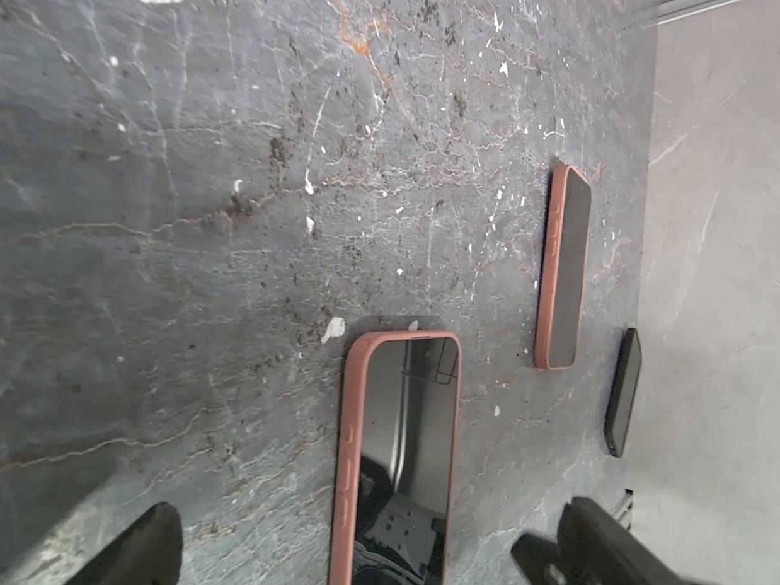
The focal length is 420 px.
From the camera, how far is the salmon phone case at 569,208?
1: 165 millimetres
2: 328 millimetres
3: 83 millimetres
2
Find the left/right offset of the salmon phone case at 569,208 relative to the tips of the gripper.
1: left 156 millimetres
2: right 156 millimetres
2
